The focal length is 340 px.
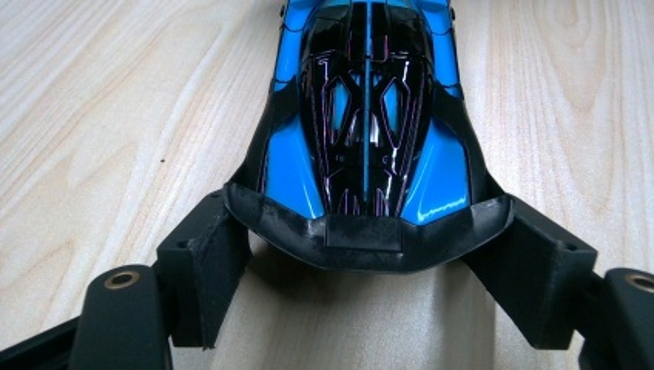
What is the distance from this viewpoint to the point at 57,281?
0.348 ft

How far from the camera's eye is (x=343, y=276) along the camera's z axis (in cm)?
10.3

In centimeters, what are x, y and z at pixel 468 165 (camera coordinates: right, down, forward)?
(3.3, -0.5, 7.9)

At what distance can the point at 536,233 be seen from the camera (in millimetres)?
66

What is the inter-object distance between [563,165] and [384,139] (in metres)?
0.080

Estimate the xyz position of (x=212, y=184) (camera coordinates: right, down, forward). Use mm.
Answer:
(-41, 0, 121)

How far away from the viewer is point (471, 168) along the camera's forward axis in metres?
0.078

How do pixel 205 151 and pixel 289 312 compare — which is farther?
pixel 205 151

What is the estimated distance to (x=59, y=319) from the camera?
0.330 feet

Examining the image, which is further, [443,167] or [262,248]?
[262,248]

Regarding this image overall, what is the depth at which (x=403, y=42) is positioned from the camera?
0.301ft

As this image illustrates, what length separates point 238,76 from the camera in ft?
0.478

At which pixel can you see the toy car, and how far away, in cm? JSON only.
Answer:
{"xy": [363, 122], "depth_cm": 8.2}

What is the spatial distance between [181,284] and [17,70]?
0.531ft

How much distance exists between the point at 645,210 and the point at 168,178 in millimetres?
164

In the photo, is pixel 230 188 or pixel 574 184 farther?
pixel 574 184

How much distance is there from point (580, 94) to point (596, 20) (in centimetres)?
5.0

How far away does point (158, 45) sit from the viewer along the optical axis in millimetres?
157
